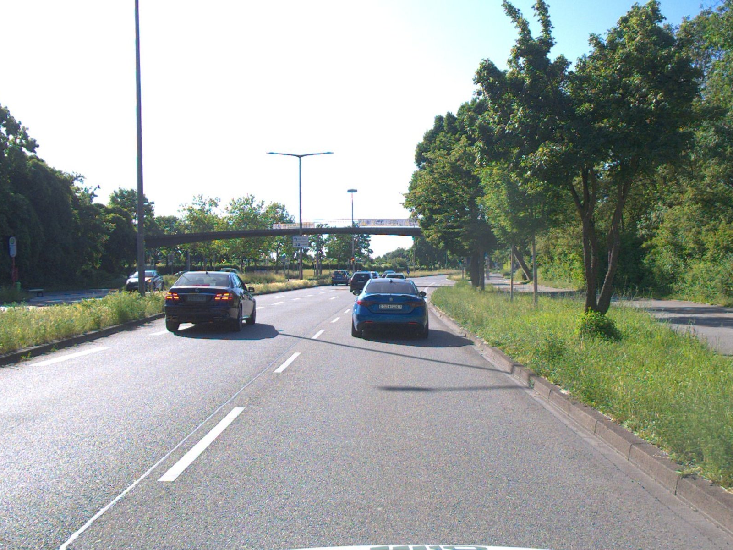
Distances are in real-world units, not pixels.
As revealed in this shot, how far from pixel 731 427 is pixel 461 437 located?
256 cm

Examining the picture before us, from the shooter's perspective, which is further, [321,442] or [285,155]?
[285,155]

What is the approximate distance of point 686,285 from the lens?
102ft

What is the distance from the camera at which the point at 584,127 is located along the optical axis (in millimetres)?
12523

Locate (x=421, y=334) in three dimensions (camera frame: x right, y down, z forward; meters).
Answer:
(1.30, 1.34, 17.44)

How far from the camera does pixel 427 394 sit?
31.8 feet

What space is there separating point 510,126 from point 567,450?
8.13 m

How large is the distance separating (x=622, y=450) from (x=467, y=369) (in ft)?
19.1

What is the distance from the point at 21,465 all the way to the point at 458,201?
4581cm

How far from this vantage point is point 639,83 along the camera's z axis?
1172 centimetres

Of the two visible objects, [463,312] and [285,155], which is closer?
[463,312]

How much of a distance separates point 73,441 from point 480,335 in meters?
11.6

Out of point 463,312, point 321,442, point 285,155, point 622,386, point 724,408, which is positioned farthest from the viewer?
point 285,155

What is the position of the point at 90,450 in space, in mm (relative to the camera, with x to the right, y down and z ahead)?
(-2420, 1467, 6568)

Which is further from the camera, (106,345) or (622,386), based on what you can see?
(106,345)

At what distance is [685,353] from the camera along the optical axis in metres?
10.6

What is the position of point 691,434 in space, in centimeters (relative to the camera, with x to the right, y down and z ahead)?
(254, 119, 571)

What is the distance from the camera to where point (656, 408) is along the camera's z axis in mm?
6990

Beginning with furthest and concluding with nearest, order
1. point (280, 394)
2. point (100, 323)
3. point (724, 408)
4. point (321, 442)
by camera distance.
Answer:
1. point (100, 323)
2. point (280, 394)
3. point (321, 442)
4. point (724, 408)

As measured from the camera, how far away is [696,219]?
32.8 metres

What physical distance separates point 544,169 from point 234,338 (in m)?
8.17

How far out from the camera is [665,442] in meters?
6.09

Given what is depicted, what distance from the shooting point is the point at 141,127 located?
1088 inches
